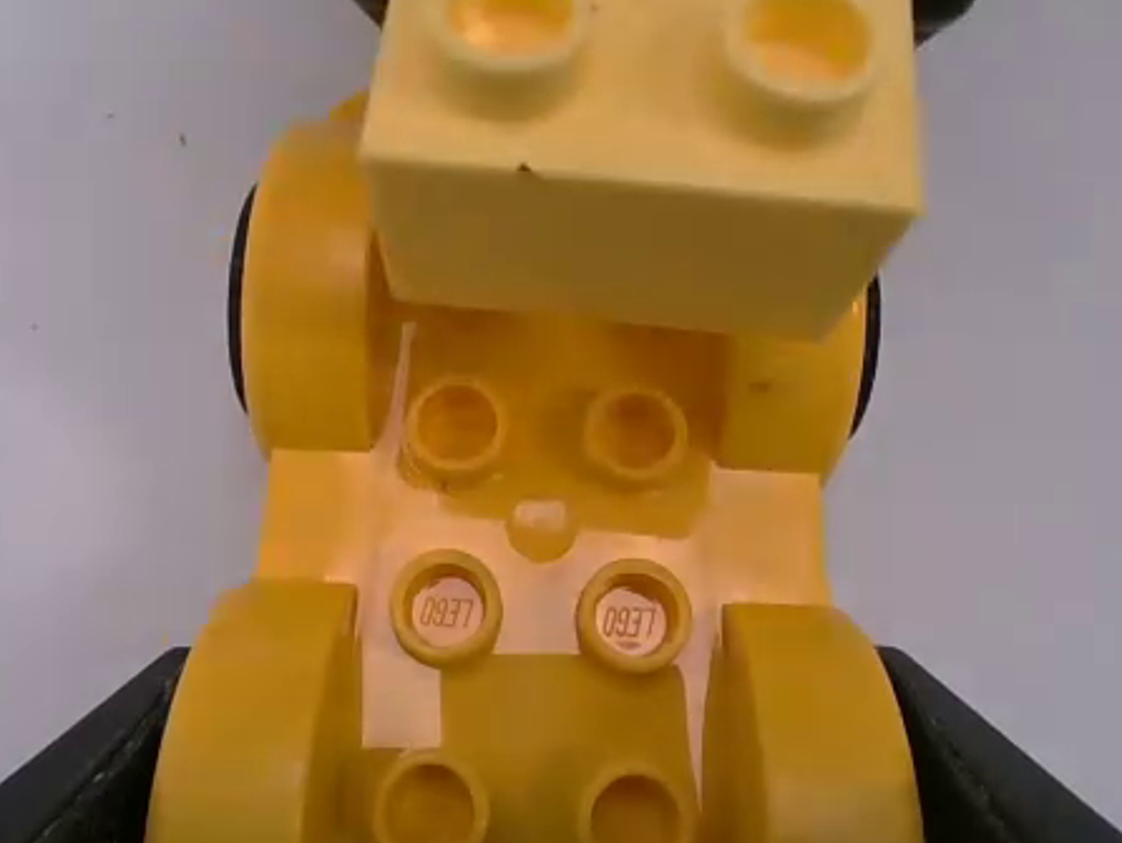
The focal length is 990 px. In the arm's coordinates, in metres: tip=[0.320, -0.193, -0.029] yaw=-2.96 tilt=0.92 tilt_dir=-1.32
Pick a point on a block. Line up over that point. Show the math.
Block: pixel (645, 101)
Where the gripper would land: (517, 708)
Gap right in the image ≈ 0.013 m
Gap up in the image ≈ 0.029 m
Image right, in the arm's axes = (cos(yaw), sin(yaw)) = (cos(-2.96), sin(-2.96)) = (-0.984, -0.181)
Image up, in the arm's axes = (-sin(yaw), cos(yaw)) = (0.181, -0.984)
Move = gap right × image right + gap up × image up = 0.013 × (-0.984, -0.181) + 0.029 × (0.181, -0.984) = (-0.008, -0.031) m
New position = tip + move = (0.320, -0.193) + (-0.008, -0.031) = (0.312, -0.224) m
Distance to move = √((-0.008)² + (-0.031)²) = 0.032 m
Already lined up (within 0.02 m)? 0.032 ≥ 0.02, so no
